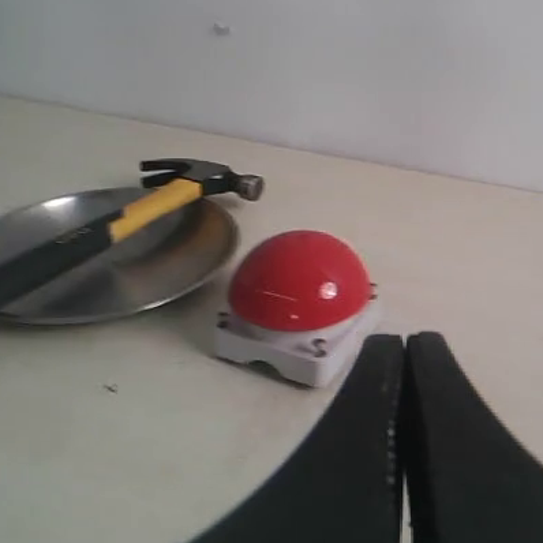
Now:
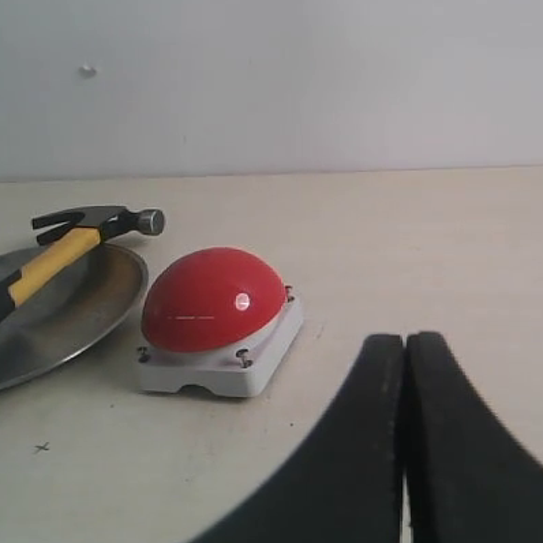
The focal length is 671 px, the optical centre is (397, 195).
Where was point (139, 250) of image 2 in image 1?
[234, 212]
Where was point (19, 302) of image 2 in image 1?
[117, 240]
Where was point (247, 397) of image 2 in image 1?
[313, 386]
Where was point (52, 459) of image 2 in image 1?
[117, 403]
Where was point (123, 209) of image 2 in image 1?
[227, 169]
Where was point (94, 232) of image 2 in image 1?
[197, 186]
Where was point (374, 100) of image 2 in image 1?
[492, 109]
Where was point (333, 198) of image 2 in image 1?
[429, 200]
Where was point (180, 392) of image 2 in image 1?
[249, 365]
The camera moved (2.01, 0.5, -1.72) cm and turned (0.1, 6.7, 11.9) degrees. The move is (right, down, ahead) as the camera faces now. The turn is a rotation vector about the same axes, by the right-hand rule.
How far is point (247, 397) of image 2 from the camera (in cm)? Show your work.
Same point in image 1: (313, 386)
Lens distortion: small
Without the rotation = (313, 386) rotated by (-0.1, -6.7, -11.9) degrees = (275, 412)
Parallax in x = 275 − 247 = 28 px
Pixels from centre = 275 − 397 = -122 px
Depth = (focal length × move right − pixels from centre × move ahead) ÷ parallax = (671 × 2.01 − (-122) × (-1.72)) ÷ 28 = (1348.71 − 209.84) ÷ 28 = 1138.87 ÷ 28 = 40.7 cm
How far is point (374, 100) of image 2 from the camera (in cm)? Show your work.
Same point in image 1: (492, 109)
Lens distortion: small
Without the rotation = (492, 109) rotated by (-0.1, -6.7, -11.9) degrees = (394, 101)
Parallax in x = 394 − 374 = 20 px
Pixels from centre = 394 − 397 = -3 px
Depth = (focal length × move right − pixels from centre × move ahead) ÷ parallax = (671 × 2.01 − (-3) × (-1.72)) ÷ 20 = (1348.71 − 5.16) ÷ 20 = 1343.55 ÷ 20 = 67.2 cm
